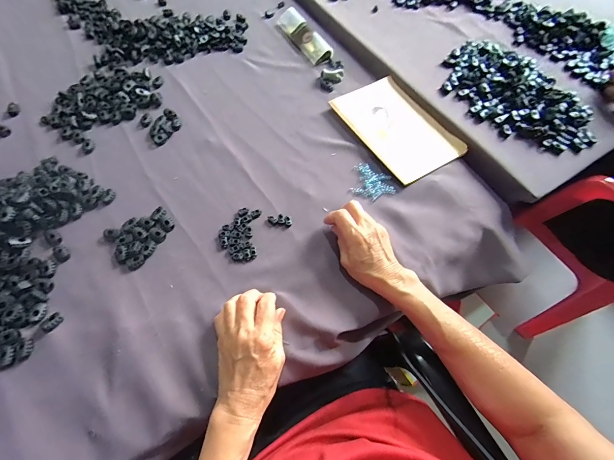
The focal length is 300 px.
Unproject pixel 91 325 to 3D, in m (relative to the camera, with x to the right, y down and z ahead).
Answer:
(-0.254, 0.112, 0.343)

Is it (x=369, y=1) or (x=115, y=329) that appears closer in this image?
(x=115, y=329)

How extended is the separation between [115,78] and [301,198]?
404 mm

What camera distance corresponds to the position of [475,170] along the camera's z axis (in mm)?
526

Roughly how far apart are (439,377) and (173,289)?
1.175 feet

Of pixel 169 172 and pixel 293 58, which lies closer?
pixel 169 172

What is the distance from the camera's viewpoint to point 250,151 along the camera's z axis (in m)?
0.497

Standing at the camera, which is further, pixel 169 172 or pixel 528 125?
pixel 528 125

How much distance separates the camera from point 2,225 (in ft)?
1.202

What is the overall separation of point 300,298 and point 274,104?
0.364 metres

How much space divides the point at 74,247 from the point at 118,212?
70 mm

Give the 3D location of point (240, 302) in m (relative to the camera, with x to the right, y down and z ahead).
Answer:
(-0.076, 0.082, 0.335)

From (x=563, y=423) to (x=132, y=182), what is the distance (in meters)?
0.594

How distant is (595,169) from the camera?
25.68 inches

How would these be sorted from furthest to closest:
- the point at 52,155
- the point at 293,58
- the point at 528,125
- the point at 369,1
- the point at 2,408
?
the point at 369,1 → the point at 293,58 → the point at 528,125 → the point at 52,155 → the point at 2,408

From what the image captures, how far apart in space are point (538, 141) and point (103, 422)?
0.733m

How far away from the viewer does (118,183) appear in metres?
0.441

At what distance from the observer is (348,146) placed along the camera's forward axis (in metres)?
0.518

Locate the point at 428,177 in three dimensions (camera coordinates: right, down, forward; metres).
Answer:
(0.194, -0.084, 0.498)

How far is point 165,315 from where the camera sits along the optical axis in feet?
1.171

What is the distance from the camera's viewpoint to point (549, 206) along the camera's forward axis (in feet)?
2.263

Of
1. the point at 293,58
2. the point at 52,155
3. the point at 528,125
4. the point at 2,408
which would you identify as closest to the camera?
the point at 2,408

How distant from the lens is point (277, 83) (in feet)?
1.905
